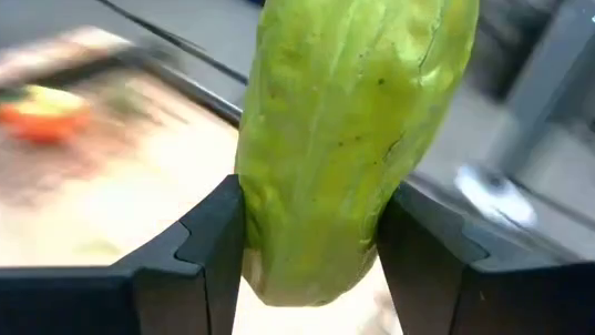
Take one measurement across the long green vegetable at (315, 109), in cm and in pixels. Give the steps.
Physical span ≈ 4.7 cm
Endpoints: (246, 97), (437, 131)
Span in pixels = √((437 - 246)² + (131 - 97)²) = 194 px
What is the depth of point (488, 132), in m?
2.137
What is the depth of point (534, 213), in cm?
164.9
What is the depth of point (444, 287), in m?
0.066
